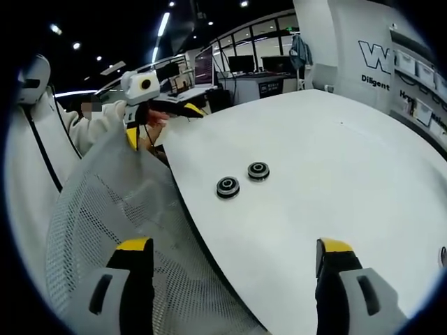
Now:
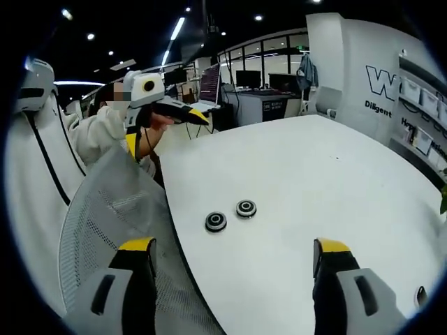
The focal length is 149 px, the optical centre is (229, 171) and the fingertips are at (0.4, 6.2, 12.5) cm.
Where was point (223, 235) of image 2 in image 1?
[236, 201]
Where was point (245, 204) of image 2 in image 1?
[257, 166]
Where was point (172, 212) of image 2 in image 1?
[180, 187]
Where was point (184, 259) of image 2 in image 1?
[198, 235]
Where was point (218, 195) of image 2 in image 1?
[227, 162]
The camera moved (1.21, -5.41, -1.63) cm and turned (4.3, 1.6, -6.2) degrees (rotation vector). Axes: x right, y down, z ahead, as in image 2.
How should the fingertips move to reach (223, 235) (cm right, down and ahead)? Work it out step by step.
Same point in image 1: (236, 201)
Lens distortion: too large to triangulate
Depth by eye ≈ 27.5 cm
Right of the camera ≈ -1.3 cm
Down from the camera ≈ 12.7 cm
Offset = (right, down, depth) - fingertips = (-1.3, 12.7, 27.5) - (0.4, 6.2, 12.5) = (-1.7, 6.5, 15.0) cm
Between the fingers? no
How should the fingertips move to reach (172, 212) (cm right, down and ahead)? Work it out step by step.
Same point in image 1: (180, 187)
Lens distortion: too large to triangulate
Depth by eye ≈ 33.0 cm
Right of the camera ≈ -13.7 cm
Down from the camera ≈ 9.8 cm
Offset = (right, down, depth) - fingertips = (-13.7, 9.8, 33.0) - (0.4, 6.2, 12.5) = (-14.1, 3.6, 20.5) cm
Between the fingers? no
